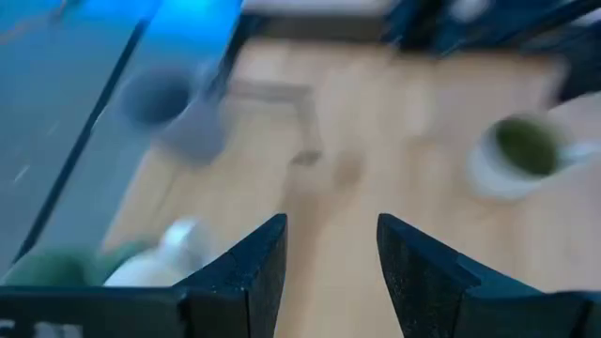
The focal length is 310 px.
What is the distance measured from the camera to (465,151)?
479 millimetres

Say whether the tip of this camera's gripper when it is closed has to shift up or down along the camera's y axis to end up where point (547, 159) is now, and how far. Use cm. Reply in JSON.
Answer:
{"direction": "up", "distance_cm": 3.6}

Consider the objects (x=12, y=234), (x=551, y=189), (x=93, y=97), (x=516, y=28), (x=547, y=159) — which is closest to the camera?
(x=547, y=159)

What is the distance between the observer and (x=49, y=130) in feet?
5.950

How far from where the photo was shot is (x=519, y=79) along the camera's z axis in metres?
0.513

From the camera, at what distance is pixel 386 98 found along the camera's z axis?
53.7cm

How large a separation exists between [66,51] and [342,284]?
8.383 ft

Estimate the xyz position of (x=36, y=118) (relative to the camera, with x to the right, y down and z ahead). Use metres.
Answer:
(-1.662, -0.329, 1.869)

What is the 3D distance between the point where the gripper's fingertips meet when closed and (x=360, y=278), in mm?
354

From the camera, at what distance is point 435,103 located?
51.9 cm

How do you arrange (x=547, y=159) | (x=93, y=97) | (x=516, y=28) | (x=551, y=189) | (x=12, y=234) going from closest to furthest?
(x=547, y=159)
(x=551, y=189)
(x=516, y=28)
(x=12, y=234)
(x=93, y=97)

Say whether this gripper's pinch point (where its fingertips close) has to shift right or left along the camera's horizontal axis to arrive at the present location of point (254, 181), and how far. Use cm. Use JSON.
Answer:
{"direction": "left", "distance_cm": 9.1}

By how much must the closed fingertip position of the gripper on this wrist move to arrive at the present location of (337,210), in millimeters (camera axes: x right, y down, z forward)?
(43, 42, 363)

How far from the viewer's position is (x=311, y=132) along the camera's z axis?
0.531 meters

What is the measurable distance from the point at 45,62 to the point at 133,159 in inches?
45.55

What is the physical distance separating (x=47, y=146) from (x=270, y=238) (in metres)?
2.261

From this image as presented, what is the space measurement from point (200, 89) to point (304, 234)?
25.6 centimetres

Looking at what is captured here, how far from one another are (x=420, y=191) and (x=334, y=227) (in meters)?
0.143

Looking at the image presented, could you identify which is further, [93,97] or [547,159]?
[93,97]

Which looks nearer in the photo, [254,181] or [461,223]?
[461,223]

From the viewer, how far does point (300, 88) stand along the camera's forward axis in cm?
57.1

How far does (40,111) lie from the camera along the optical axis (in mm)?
1888

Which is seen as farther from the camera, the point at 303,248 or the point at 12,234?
the point at 12,234

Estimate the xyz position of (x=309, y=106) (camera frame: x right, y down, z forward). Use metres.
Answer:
(0.011, -0.118, 0.553)

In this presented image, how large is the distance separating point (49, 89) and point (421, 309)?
2.579 meters

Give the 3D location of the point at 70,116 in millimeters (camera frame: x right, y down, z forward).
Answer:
(-1416, -334, 1831)

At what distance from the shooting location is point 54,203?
5.301 ft
